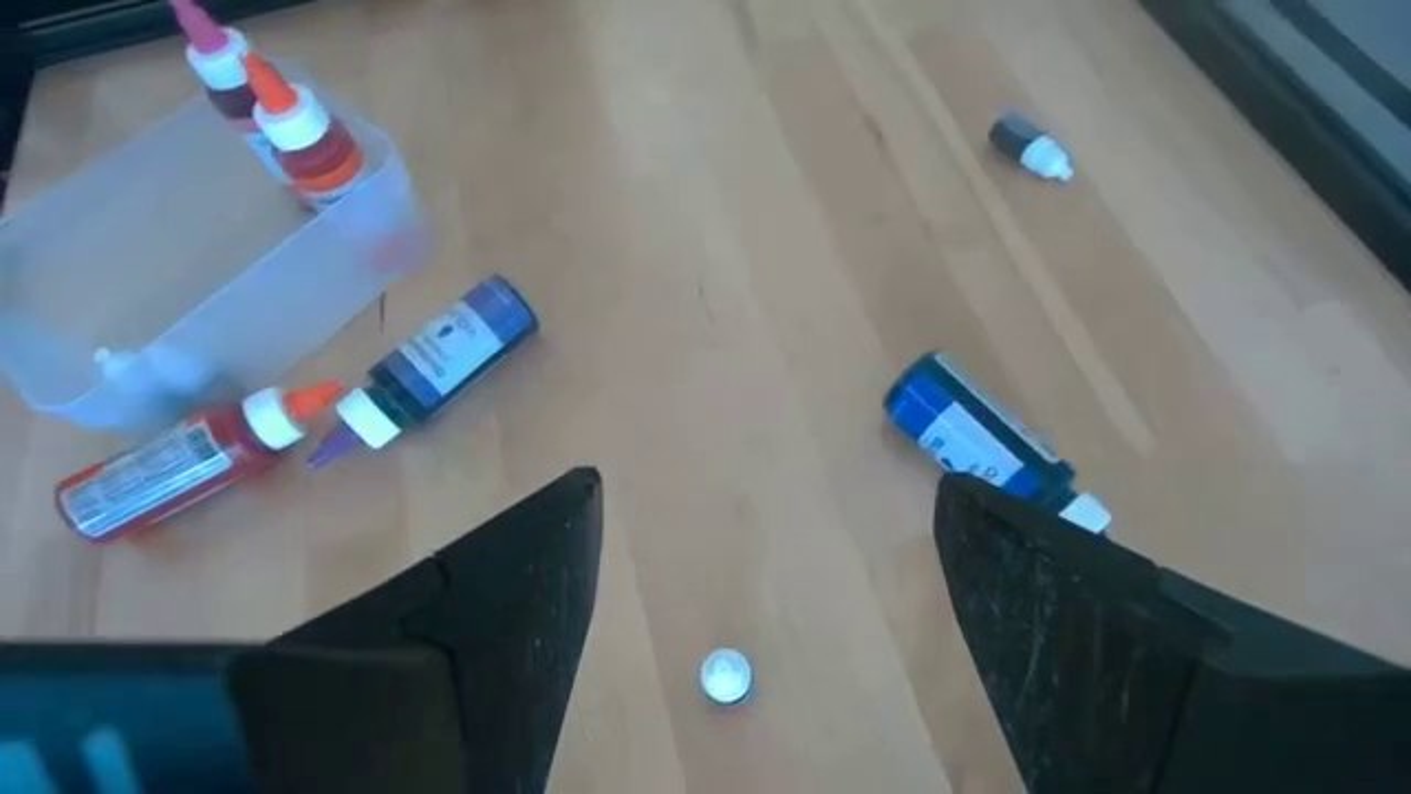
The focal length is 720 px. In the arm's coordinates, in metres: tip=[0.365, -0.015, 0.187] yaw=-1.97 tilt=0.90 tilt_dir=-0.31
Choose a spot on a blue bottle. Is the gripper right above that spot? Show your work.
Blue bottle: at (984, 451)
Going straight down, the gripper lands at: (782, 701)
Offset right in the picture ~ 0.085 m
Offset up in the picture ~ 0.088 m
Picture right, in the arm's axes = (cos(yaw), sin(yaw)) = (cos(-1.97), sin(-1.97)) = (-0.389, -0.921)
Picture up, in the arm's axes = (-sin(yaw), cos(yaw)) = (0.921, -0.389)
Move = offset right * picture right + offset up * picture up = 0.085 * (-0.389, -0.921) + 0.088 * (0.921, -0.389) = (0.048, -0.113) m
Target = tip + move = (0.365, -0.015) + (0.048, -0.113) = (0.413, -0.128) m
Distance to move = sqrt(0.048**2 + (-0.113)**2) = 0.123 m
Lined up (within 0.02 m)? 0.123 >= 0.02, so no
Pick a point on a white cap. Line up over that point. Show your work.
White cap: at (724, 676)
Going straight down, the gripper lands at: (782, 701)
Offset right in the picture ~ -0.019 m
Offset up in the picture ~ 0.004 m
Picture right, in the arm's axes = (cos(yaw), sin(yaw)) = (cos(-1.97), sin(-1.97)) = (-0.389, -0.921)
Picture up, in the arm's axes = (-sin(yaw), cos(yaw)) = (0.921, -0.389)
Move = offset right * picture right + offset up * picture up = -0.019 * (-0.389, -0.921) + 0.004 * (0.921, -0.389) = (0.011, 0.016) m
Target = tip + move = (0.365, -0.015) + (0.011, 0.016) = (0.376, 0.001) m
Distance to move = sqrt(0.011**2 + 0.016**2) = 0.019 m
Lined up already (within 0.02 m)? 0.019 < 0.02, so yes
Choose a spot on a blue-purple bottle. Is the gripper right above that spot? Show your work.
Blue-purple bottle: at (442, 351)
Going straight down, the gripper lands at: (782, 701)
Offset right in the picture ~ -0.146 m
Offset up in the picture ~ 0.145 m
Picture right, in the arm's axes = (cos(yaw), sin(yaw)) = (cos(-1.97), sin(-1.97)) = (-0.389, -0.921)
Picture up, in the arm's axes = (-sin(yaw), cos(yaw)) = (0.921, -0.389)
Move = offset right * picture right + offset up * picture up = -0.146 * (-0.389, -0.921) + 0.145 * (0.921, -0.389) = (0.190, 0.078) m
Target = tip + move = (0.365, -0.015) + (0.190, 0.078) = (0.555, 0.063) m
Distance to move = sqrt(0.190**2 + 0.078**2) = 0.205 m
Lined up (within 0.02 m)? 0.205 >= 0.02, so no
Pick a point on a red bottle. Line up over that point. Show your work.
Red bottle: at (168, 477)
Going straight down, the gripper lands at: (782, 701)
Offset right in the picture ~ -0.263 m
Offset up in the picture ~ 0.089 m
Picture right, in the arm's axes = (cos(yaw), sin(yaw)) = (cos(-1.97), sin(-1.97)) = (-0.389, -0.921)
Picture up, in the arm's axes = (-sin(yaw), cos(yaw)) = (0.921, -0.389)
Move = offset right * picture right + offset up * picture up = -0.263 * (-0.389, -0.921) + 0.089 * (0.921, -0.389) = (0.184, 0.208) m
Target = tip + move = (0.365, -0.015) + (0.184, 0.208) = (0.549, 0.193) m
Distance to move = sqrt(0.184**2 + 0.208**2) = 0.278 m
Lined up already (within 0.02 m)? 0.278 >= 0.02, so no
